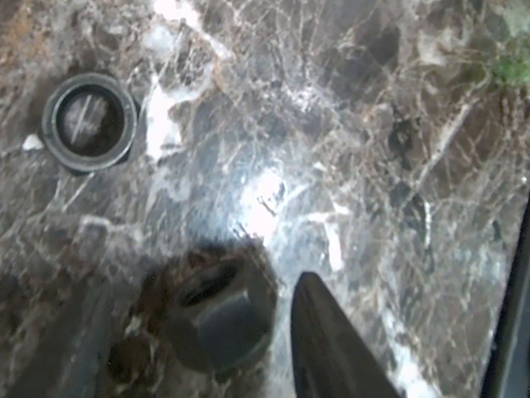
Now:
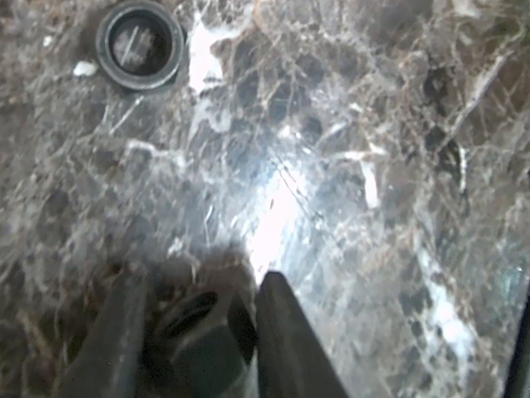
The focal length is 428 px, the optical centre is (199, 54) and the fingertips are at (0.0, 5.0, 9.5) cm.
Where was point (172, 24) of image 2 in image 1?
[124, 98]
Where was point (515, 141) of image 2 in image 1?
[480, 192]
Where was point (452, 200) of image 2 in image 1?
[416, 257]
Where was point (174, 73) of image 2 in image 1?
[127, 150]
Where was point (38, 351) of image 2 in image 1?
out of view
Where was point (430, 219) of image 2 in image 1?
[394, 279]
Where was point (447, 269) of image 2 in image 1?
[411, 328]
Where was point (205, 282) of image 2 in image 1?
[164, 361]
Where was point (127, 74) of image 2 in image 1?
[76, 155]
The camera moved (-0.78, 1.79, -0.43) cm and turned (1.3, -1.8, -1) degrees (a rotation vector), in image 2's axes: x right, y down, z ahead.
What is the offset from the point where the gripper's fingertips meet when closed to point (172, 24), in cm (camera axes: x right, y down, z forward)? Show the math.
Same point in image 1: (124, 98)
Lens distortion: small
Without the rotation = (124, 98) rotated by (-1.3, 1.8, 1) degrees = (137, 106)
Shift in y = 106 - 24 = 82 px
Pixels from centre = 106 - 54 = 52 px
Depth = (focal length * move down - pixels from centre * move ahead) / shift = (428 * 1.79 - 52 * (-0.43)) / 82 = (766.12 - (-22.36)) / 82 = 788.48 / 82 = 9.6 cm
Right of the camera = (x - centre x) * depth / focal length = (172 - 199) * 9.6 / 428 = -0.6 cm
Down from the camera = (y - centre y) * depth / focal length = (24 - 54) * 9.6 / 428 = -0.7 cm
Offset = (right, down, depth) - fingertips = (-0.6, -0.7, 9.6) - (0.0, 5.0, 9.5) = (-0.6, -5.7, 0.1) cm
Between the fingers? no
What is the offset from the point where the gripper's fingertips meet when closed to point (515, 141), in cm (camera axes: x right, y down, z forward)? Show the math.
Same point in image 1: (480, 192)
Lens distortion: small
Without the rotation = (480, 192) rotated by (-1.3, 1.8, 1) degrees = (499, 211)
Shift in y = 211 - 141 = 70 px
Pixels from centre = 211 - 54 = 157 px
Depth = (focal length * move down - pixels from centre * move ahead) / shift = (428 * 1.79 - 157 * (-0.43)) / 70 = (766.12 - (-67.51)) / 70 = 833.63 / 70 = 11.9 cm
Right of the camera = (x - centre x) * depth / focal length = (515 - 199) * 11.9 / 428 = 8.8 cm
Down from the camera = (y - centre y) * depth / focal length = (141 - 54) * 11.9 / 428 = 2.4 cm
Offset = (right, down, depth) - fingertips = (8.8, 2.4, 11.9) - (0.0, 5.0, 9.5) = (8.8, -2.6, 2.4) cm
Between the fingers? no
